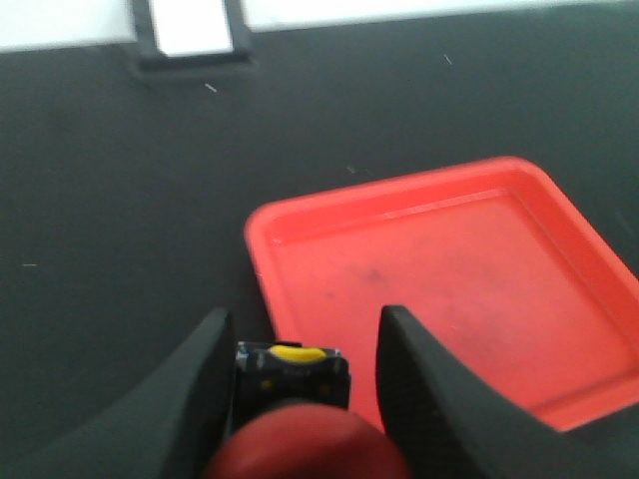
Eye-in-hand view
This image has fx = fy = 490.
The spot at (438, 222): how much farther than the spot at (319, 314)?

80 millimeters behind.

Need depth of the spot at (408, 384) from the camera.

Around 93 millimeters.

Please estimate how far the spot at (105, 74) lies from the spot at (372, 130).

Estimated: 346 millimeters.

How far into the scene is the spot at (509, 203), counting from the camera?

I'd say 544 millimeters.

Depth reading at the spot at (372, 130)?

605 millimeters.

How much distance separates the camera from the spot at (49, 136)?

Depth: 550 millimeters.

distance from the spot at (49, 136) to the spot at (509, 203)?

Around 516 millimeters, point to point.

